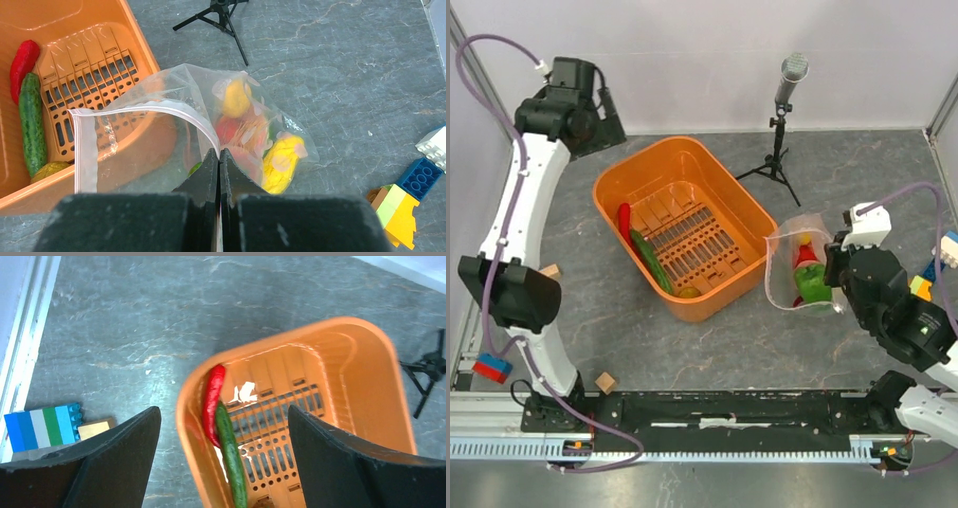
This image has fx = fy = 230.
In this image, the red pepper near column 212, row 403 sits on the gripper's left.
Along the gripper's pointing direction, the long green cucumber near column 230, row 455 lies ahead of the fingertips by 7 cm.
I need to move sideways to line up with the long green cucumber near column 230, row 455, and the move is 1 cm right.
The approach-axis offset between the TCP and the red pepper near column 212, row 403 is 13 cm.
